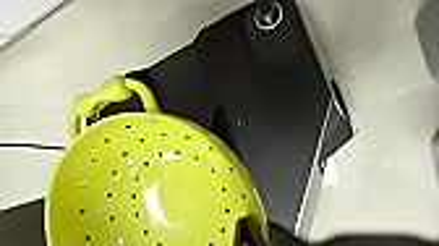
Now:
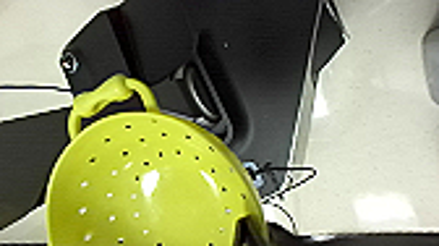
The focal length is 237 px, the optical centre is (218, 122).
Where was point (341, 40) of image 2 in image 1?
[349, 132]
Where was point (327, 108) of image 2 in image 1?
[335, 190]
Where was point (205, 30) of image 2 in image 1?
[220, 106]
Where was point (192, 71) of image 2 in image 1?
hidden
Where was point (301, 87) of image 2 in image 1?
[307, 178]
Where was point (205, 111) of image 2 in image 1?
hidden
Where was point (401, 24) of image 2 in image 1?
[411, 120]
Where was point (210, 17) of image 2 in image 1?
[228, 95]
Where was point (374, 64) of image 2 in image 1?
[384, 153]
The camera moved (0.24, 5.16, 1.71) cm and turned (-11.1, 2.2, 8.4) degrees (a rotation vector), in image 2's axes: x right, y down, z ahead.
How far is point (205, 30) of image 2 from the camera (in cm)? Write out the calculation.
In image 1: (220, 106)
Lens distortion: small
Corrected for the turn = (220, 106) rotated by (11.1, -2.2, -8.4) degrees = (205, 59)
Shift in y = 59 − 30 = 29 px
Pixels from centre = 59 − 122 = -63 px
Depth = (focal length × move down − pixels from centre × move ahead) ÷ shift = (237 × 5.16 − (-63) × 1.71) ÷ 29 = (1222.92 − (-107.73)) ÷ 29 = 1330.65 ÷ 29 = 45.9 cm
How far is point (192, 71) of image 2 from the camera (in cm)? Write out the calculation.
In image 1: hidden, so can't triangulate
Depth ≈ 40.6 cm
